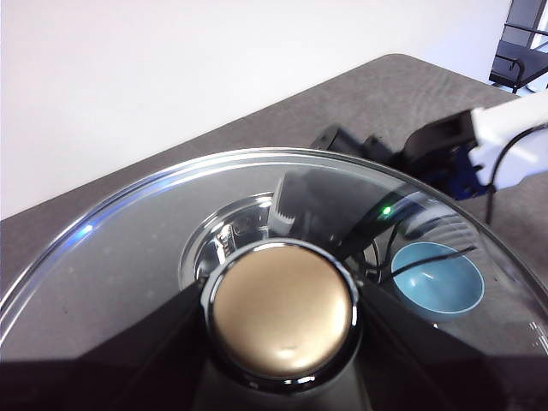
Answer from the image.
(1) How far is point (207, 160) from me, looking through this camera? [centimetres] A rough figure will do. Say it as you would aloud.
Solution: Twenty centimetres
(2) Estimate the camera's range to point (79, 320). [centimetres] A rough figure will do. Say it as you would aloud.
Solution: Sixteen centimetres
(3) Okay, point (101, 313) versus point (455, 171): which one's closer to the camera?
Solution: Point (101, 313)
